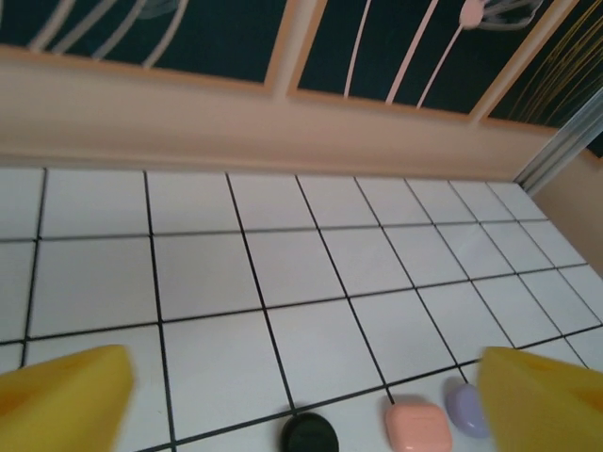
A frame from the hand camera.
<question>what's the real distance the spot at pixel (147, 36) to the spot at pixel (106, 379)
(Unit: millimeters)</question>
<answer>373 millimeters</answer>
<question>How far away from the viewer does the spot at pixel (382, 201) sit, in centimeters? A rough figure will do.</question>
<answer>56 centimeters</answer>
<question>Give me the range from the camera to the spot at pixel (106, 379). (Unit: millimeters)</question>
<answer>87 millimeters</answer>
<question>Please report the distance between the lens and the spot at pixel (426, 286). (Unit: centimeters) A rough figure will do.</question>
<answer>47 centimeters</answer>
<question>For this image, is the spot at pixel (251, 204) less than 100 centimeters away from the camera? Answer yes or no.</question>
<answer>Yes</answer>
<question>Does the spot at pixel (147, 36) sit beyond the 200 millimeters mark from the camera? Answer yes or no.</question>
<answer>Yes</answer>
